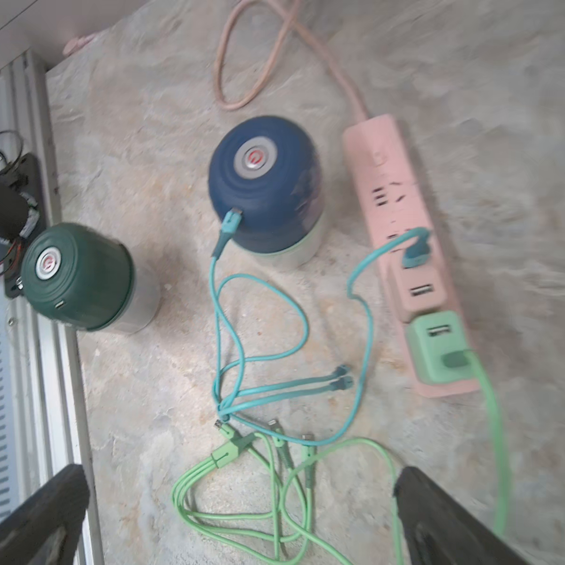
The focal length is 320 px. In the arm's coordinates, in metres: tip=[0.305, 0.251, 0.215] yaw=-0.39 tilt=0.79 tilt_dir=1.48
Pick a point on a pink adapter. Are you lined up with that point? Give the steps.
Pink adapter: pixel (420, 291)
Going straight down, the gripper lands at: (303, 426)
Gap right in the image ~ 0.087 m
Gap up in the image ~ 0.086 m
Image right, in the arm's axes = (cos(yaw), sin(yaw)) = (cos(-0.39), sin(-0.39)) = (0.925, -0.380)
Image up, in the arm's axes = (-sin(yaw), cos(yaw)) = (0.380, 0.925)
Move = gap right * image right + gap up * image up = 0.087 * (0.925, -0.380) + 0.086 * (0.380, 0.925) = (0.113, 0.046) m
Target = tip + move = (0.305, 0.251) + (0.113, 0.046) = (0.418, 0.297) m
Length of the move = sqrt(0.113**2 + 0.046**2) = 0.122 m
Lined up (within 0.02 m)? 0.122 >= 0.02, so no
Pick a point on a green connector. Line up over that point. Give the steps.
Green connector: pixel (436, 336)
Going straight down, the gripper lands at: (303, 426)
Gap right in the image ~ 0.093 m
Gap up in the image ~ 0.059 m
Image right, in the arm's axes = (cos(yaw), sin(yaw)) = (cos(-0.39), sin(-0.39)) = (0.925, -0.380)
Image up, in the arm's axes = (-sin(yaw), cos(yaw)) = (0.380, 0.925)
Move = gap right * image right + gap up * image up = 0.093 * (0.925, -0.380) + 0.059 * (0.380, 0.925) = (0.108, 0.019) m
Target = tip + move = (0.305, 0.251) + (0.108, 0.019) = (0.413, 0.270) m
Length of the move = sqrt(0.108**2 + 0.019**2) = 0.110 m
Lined up before the move (within 0.02 m)? 0.110 >= 0.02, so no
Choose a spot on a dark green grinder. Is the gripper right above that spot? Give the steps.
Dark green grinder: pixel (87, 285)
Going straight down, the gripper lands at: (303, 426)
Gap right in the image ~ -0.165 m
Gap up in the image ~ 0.105 m
Image right, in the arm's axes = (cos(yaw), sin(yaw)) = (cos(-0.39), sin(-0.39)) = (0.925, -0.380)
Image up, in the arm's axes = (-sin(yaw), cos(yaw)) = (0.380, 0.925)
Move = gap right * image right + gap up * image up = -0.165 * (0.925, -0.380) + 0.105 * (0.380, 0.925) = (-0.113, 0.160) m
Target = tip + move = (0.305, 0.251) + (-0.113, 0.160) = (0.192, 0.411) m
Length of the move = sqrt((-0.113)**2 + 0.160**2) = 0.196 m
Lined up (within 0.02 m)? 0.196 >= 0.02, so no
